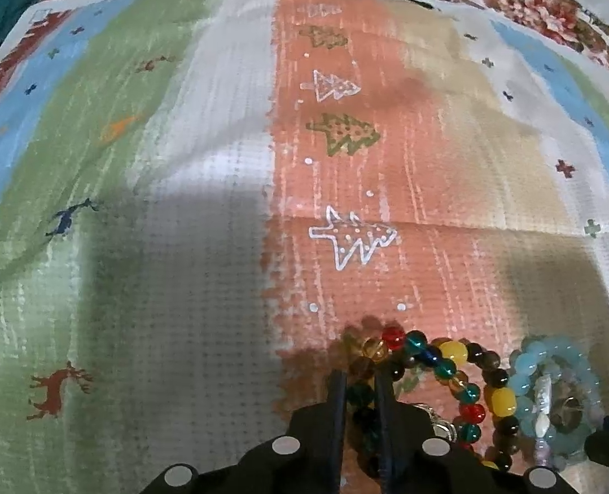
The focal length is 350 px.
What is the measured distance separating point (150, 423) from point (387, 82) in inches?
10.54

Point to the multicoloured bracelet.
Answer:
[444, 370]

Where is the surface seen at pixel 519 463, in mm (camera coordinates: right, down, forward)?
(97, 99, 114)

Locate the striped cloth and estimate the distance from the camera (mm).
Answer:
(184,179), 164 mm

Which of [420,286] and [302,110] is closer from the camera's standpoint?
[420,286]

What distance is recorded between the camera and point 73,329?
127mm

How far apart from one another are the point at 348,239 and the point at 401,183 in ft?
0.173

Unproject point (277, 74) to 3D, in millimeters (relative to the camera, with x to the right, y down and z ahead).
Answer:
(-24, -126, 232)

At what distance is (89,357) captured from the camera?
12.3 centimetres

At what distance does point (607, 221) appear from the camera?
0.203 metres

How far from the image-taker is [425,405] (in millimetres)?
128

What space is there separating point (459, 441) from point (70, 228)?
0.206m

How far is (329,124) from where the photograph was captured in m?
0.196

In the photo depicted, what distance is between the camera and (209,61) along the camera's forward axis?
0.236 m

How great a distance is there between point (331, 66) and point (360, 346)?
212mm

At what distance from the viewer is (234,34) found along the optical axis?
0.853 feet

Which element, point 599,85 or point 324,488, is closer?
point 324,488

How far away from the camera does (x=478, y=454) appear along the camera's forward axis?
117mm

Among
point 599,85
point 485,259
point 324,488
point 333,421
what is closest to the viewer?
point 324,488
